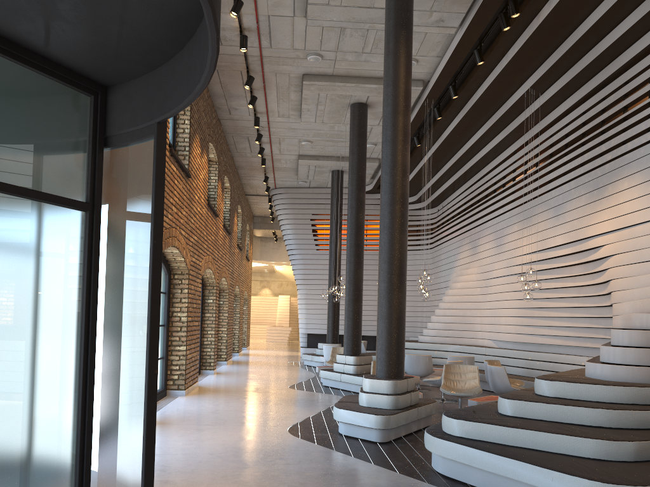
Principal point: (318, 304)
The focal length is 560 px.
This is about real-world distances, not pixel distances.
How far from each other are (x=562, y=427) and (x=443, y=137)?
9720 millimetres

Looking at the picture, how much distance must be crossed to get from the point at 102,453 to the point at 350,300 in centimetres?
875

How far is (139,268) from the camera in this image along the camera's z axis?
3002mm

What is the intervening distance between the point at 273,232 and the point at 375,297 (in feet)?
37.2

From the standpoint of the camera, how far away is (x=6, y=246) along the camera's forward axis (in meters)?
2.67

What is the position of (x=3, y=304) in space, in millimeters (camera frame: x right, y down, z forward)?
(-1498, 0, 2662)

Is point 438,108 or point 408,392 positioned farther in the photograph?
point 438,108

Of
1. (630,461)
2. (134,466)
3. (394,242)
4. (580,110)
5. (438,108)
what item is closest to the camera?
(134,466)

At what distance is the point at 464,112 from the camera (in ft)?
37.8

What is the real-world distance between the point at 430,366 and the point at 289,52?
6689 millimetres

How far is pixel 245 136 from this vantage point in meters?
14.6

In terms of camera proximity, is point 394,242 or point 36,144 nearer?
point 36,144

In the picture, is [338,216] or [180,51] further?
[338,216]

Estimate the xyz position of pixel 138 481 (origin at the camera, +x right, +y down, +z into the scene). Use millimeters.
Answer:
(-940, 930, 2926)

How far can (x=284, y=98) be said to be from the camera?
12.0 metres

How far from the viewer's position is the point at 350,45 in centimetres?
956

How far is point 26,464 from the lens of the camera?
2.78m

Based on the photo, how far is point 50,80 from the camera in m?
2.87

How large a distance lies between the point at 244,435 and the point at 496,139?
8943 mm

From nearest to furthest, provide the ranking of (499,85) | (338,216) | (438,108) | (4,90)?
(4,90), (499,85), (438,108), (338,216)

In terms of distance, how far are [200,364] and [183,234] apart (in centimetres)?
505

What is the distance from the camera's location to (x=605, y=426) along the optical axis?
4.98m

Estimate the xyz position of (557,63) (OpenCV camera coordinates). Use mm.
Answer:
(3764, -3796, 8810)
